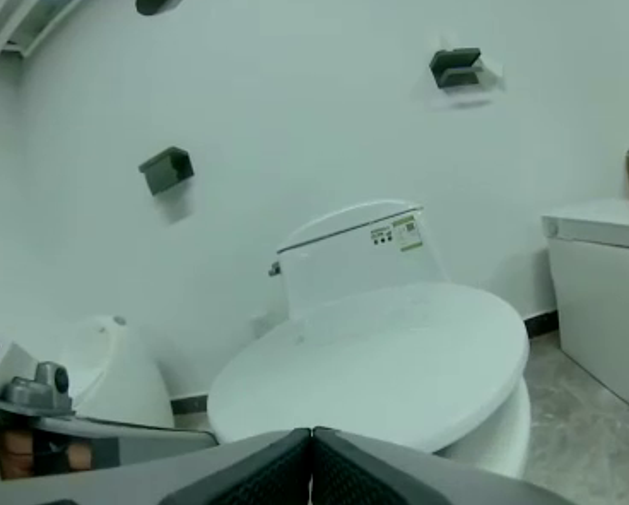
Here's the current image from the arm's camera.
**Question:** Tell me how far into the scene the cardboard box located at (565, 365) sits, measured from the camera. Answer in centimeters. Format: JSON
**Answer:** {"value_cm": null}

